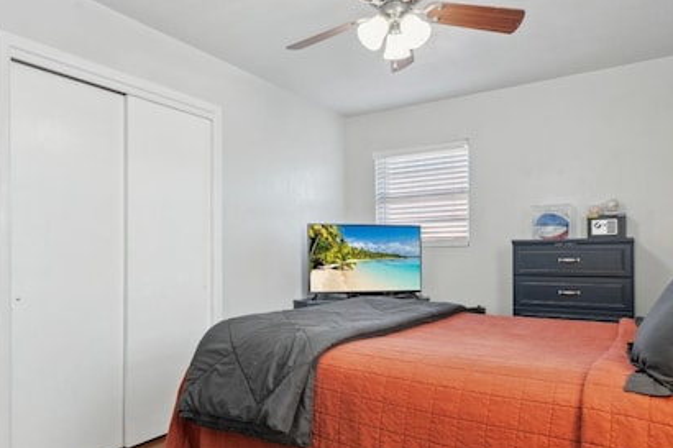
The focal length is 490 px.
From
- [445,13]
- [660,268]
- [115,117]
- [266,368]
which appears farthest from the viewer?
[660,268]

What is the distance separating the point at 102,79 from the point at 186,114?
0.60 m

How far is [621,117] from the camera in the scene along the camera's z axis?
368 centimetres

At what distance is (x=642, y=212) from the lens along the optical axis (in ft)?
11.7

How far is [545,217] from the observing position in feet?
12.5

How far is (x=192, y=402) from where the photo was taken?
1667 mm

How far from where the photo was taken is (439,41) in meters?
3.25

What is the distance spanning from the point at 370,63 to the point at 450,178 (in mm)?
1332

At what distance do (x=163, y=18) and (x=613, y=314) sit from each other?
3403mm

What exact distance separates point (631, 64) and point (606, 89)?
211 millimetres

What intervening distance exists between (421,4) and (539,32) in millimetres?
1098

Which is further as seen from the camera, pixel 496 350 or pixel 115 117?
pixel 115 117

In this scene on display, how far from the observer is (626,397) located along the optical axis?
1.05m

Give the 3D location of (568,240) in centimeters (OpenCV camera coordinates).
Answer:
(164, 13, 347)

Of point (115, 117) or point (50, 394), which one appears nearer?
point (50, 394)

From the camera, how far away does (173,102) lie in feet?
10.4

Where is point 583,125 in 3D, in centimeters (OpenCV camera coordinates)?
(188, -74, 382)

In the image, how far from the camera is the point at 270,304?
387 centimetres

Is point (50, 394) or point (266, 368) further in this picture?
point (50, 394)

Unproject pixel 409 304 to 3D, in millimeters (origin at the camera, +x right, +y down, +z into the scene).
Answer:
(407, 457, 2699)

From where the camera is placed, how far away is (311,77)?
391cm

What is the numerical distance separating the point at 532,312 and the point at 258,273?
81.2 inches

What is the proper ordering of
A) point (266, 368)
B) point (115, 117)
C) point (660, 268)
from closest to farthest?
1. point (266, 368)
2. point (115, 117)
3. point (660, 268)
